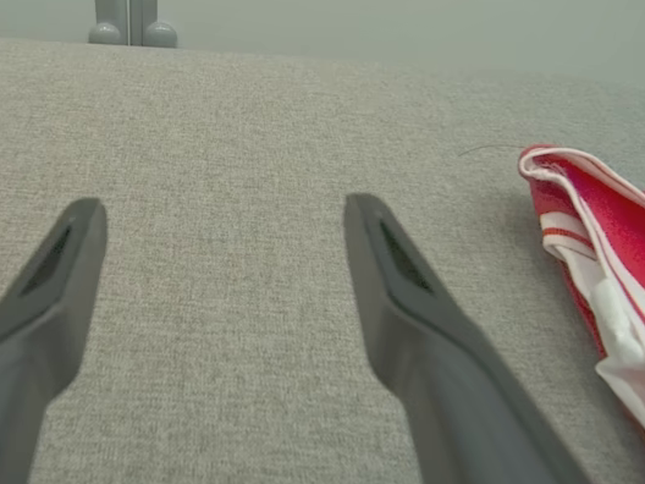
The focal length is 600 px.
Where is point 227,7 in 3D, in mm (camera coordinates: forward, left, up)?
(638, 102, 259)

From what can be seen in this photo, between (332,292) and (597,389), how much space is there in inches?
3.40

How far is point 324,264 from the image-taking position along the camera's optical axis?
0.227m

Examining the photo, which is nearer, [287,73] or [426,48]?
[287,73]

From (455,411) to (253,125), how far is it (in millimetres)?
230

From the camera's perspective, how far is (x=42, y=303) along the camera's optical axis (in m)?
0.078

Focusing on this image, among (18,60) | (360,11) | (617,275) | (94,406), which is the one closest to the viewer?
(94,406)

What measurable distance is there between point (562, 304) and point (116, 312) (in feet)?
0.519

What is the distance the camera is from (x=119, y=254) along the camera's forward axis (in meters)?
0.207

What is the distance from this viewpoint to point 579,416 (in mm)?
205

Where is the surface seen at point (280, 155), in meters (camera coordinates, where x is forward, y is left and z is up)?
(0.273, 0.019, 0.039)

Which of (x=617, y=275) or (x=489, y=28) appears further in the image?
(x=489, y=28)

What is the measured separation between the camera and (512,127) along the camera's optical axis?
13.33 inches

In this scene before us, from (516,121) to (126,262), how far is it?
9.29 inches

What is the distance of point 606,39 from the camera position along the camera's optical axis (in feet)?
2.469

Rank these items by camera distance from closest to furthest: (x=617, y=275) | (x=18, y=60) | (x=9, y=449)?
(x=9, y=449), (x=617, y=275), (x=18, y=60)

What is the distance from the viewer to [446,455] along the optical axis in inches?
2.98

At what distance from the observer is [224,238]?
225 mm

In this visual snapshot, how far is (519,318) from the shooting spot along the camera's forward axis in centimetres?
22.9

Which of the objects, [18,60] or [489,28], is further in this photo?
[489,28]

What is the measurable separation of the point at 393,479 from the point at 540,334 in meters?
0.081

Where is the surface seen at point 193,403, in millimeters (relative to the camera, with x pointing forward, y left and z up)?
(175, 37, -47)

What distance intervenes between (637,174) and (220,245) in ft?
0.729
